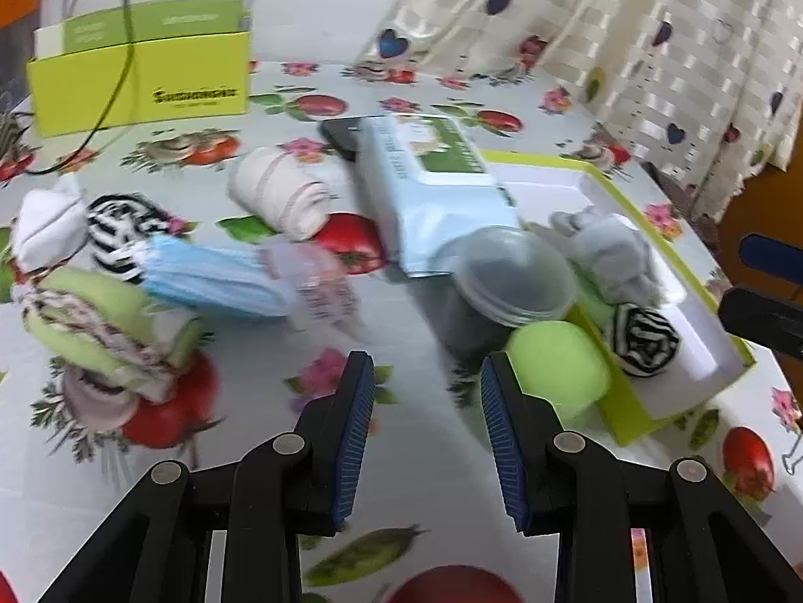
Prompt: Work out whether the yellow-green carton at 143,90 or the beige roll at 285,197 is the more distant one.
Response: the yellow-green carton

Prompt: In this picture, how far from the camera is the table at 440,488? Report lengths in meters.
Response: 0.180 m

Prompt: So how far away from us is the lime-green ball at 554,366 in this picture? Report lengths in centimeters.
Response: 17.5 cm

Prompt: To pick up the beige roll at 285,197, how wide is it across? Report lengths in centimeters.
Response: 4.7 cm

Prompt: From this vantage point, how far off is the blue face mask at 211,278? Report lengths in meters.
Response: 0.187 m

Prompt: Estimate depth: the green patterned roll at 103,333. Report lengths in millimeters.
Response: 154 mm

